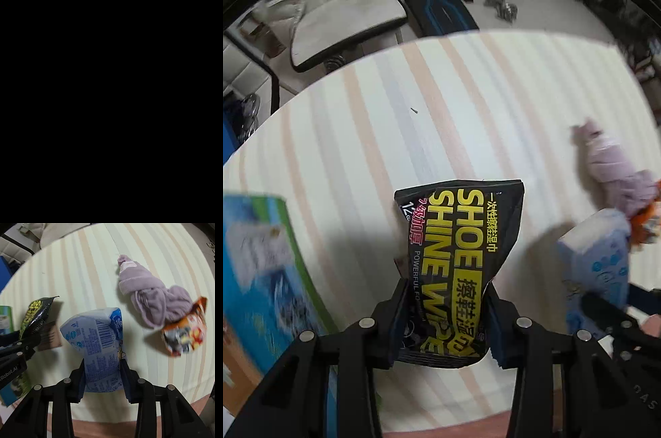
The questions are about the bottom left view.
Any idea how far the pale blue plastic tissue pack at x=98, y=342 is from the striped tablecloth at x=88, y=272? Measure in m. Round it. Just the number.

0.12

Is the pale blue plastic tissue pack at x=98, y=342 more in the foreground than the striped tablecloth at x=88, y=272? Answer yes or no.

yes

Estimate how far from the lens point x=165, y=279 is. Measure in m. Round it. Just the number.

0.12

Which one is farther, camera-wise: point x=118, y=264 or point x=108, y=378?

point x=118, y=264

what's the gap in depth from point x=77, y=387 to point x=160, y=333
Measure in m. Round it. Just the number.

0.07

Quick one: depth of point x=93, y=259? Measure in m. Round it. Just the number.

0.14

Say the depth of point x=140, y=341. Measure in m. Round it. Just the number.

0.14

